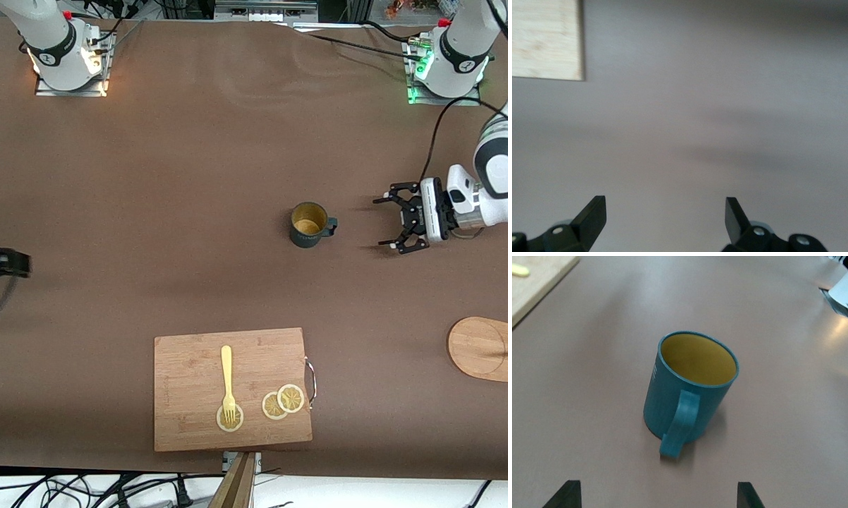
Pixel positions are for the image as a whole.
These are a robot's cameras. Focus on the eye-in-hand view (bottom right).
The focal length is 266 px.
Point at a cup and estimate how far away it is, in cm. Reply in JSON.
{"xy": [690, 391], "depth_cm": 22.5}
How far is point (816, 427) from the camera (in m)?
0.36
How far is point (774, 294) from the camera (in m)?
0.71
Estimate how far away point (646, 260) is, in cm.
64.1
